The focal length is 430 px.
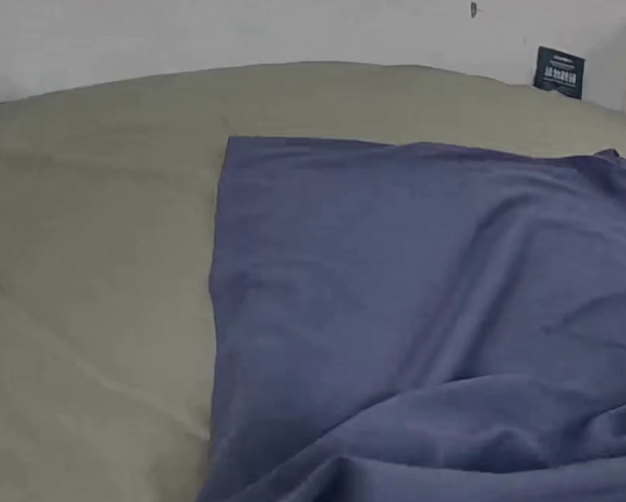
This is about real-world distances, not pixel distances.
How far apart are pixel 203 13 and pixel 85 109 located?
456 millimetres

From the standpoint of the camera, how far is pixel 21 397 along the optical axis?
0.624 feet

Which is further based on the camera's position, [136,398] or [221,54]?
[221,54]

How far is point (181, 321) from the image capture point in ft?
0.796

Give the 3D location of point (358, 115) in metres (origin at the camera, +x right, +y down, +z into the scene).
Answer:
(0.064, -0.189, 0.584)

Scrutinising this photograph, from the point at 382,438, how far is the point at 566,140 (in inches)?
25.90

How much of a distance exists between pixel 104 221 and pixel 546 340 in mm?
339

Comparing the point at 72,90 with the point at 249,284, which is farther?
the point at 72,90

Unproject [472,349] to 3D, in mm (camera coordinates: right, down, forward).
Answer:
(90, 50, 225)

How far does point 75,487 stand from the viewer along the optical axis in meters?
0.153

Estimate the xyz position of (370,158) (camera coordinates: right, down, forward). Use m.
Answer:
(0.055, -0.089, 0.407)

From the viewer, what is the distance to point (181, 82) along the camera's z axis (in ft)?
2.704

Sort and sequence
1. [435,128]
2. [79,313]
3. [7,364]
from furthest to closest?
1. [435,128]
2. [79,313]
3. [7,364]

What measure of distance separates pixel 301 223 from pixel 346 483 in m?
0.208

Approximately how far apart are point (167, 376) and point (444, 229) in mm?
205

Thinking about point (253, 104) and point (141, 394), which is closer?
point (141, 394)

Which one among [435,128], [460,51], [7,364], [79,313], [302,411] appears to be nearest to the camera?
[302,411]

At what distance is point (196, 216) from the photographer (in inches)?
13.30

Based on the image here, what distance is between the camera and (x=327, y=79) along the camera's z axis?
0.804 metres

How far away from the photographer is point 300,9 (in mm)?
988

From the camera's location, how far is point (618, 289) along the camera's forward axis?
0.817 feet

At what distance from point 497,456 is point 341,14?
1.084m

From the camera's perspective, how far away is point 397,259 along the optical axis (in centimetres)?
28.4
